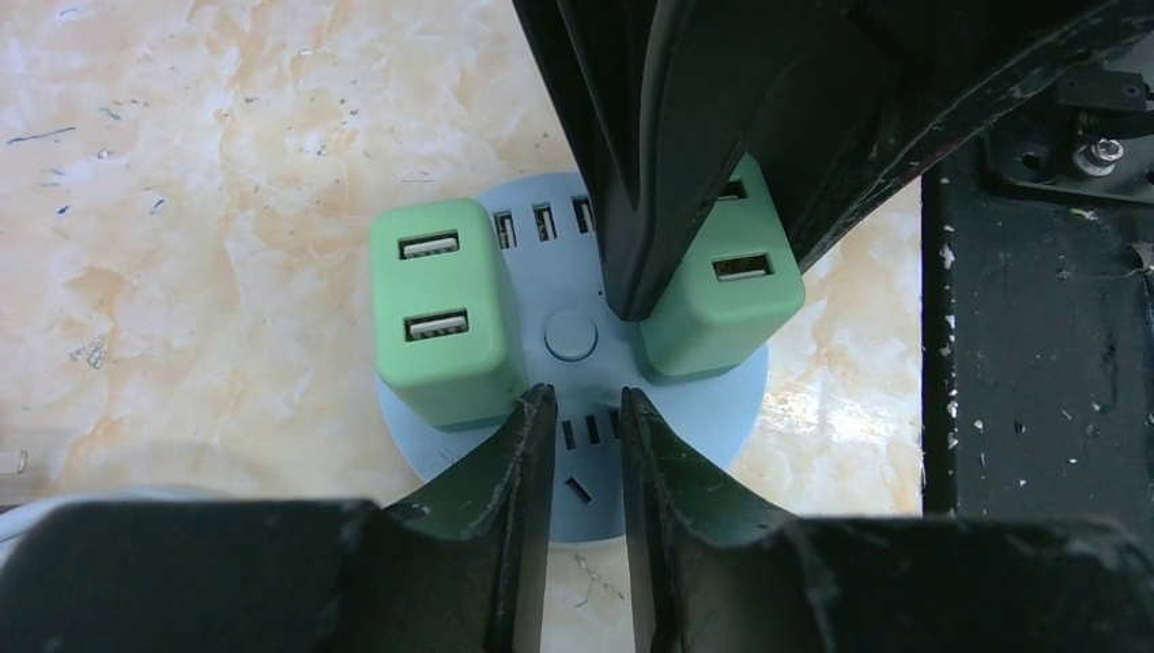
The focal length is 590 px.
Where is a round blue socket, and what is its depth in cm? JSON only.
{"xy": [570, 329], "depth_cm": 16.0}
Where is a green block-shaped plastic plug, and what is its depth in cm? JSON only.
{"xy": [451, 361], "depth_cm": 11.2}
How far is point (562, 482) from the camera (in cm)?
15.1
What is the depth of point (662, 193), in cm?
9.0
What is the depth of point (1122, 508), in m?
0.168
